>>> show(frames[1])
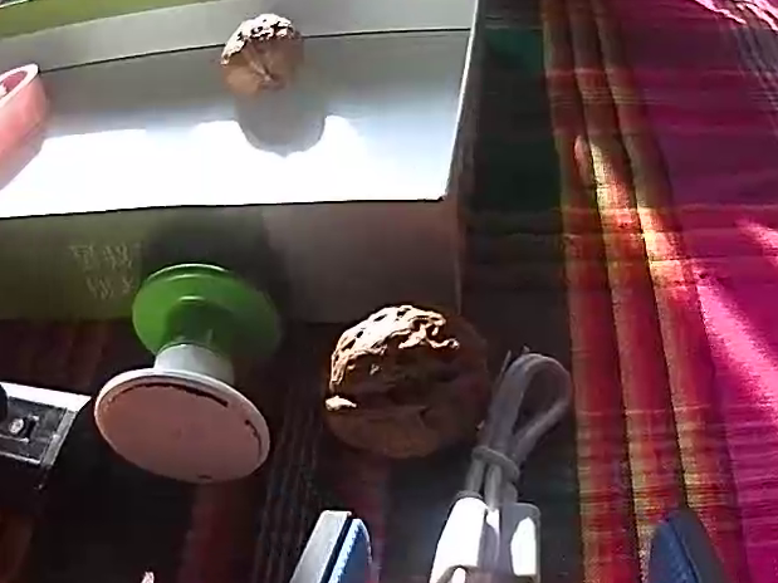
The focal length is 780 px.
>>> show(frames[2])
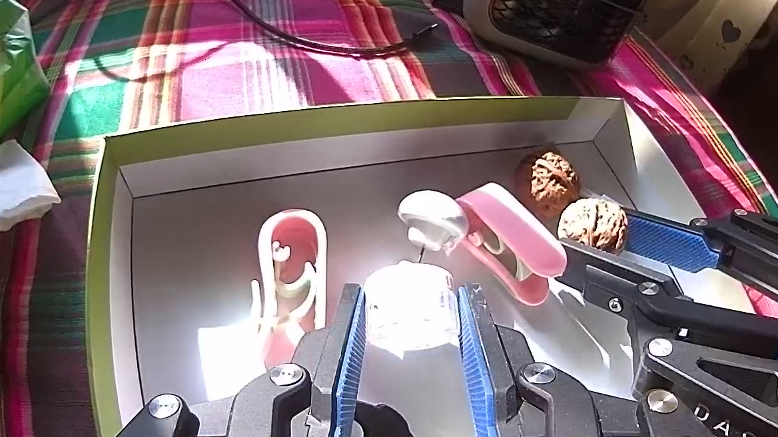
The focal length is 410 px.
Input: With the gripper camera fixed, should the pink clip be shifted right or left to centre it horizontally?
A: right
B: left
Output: B
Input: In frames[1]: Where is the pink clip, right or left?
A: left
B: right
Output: A
